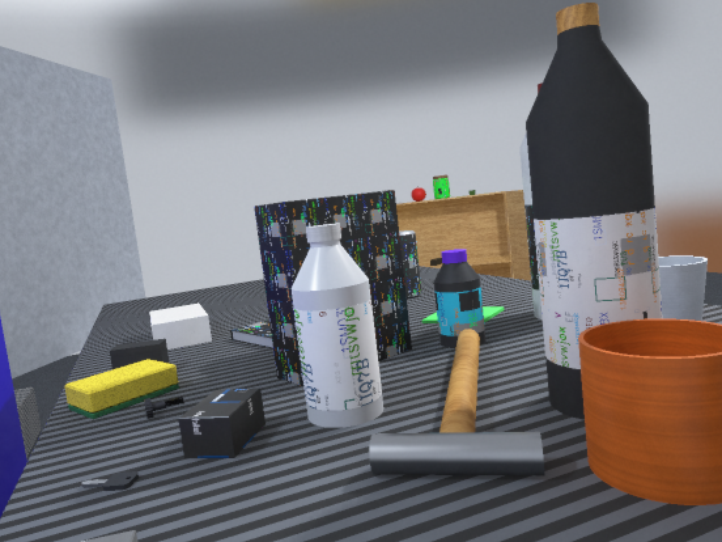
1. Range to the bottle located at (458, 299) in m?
0.663
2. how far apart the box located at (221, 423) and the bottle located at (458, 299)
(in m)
0.330
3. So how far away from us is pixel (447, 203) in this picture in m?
2.777
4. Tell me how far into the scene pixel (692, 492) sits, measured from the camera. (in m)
0.313
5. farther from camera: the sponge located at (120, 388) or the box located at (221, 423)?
sponge
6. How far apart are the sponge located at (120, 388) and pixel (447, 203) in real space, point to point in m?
2.341
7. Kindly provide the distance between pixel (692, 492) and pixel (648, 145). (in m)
0.236
